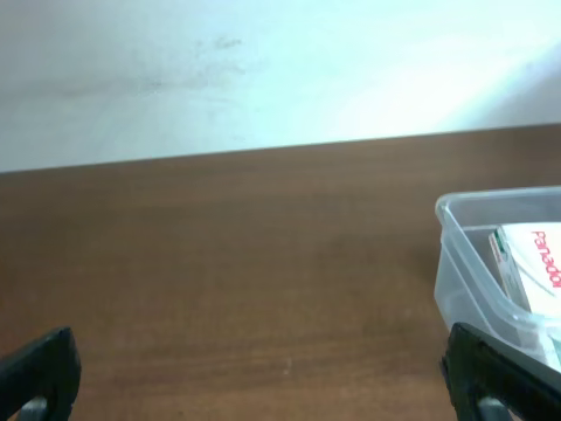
Operator: camera to the surface at (97, 101) longer than camera to the surface at (491, 313)? (yes/no)
Robot: yes
Operator: Okay, the surface at (193, 257) versus the surface at (353, 49): which one's closer to the camera? Answer in a sentence.
Robot: Comparing the surface at (193, 257) and the surface at (353, 49), the smaller distance from the camera belongs to the surface at (193, 257).
Operator: Tell me if the surface at (333, 325) is beyond 24 in from the camera. (yes/no)
Robot: no
Operator: Checking: how far is the surface at (193, 257) from the surface at (230, 191)? Answer in a sentence.
Robot: The actual distance between the surface at (193, 257) and the surface at (230, 191) is close to 5.6 in.
Operator: Is the surface at (500, 360) at a shallower depth than the surface at (230, 191)? (yes/no)
Robot: yes
Operator: Measure the surface at (353, 49) to the surface at (333, 325), straight line. Answer in a sentence.
Robot: The Euclidean distance from the surface at (353, 49) to the surface at (333, 325) measures 16.4 in.
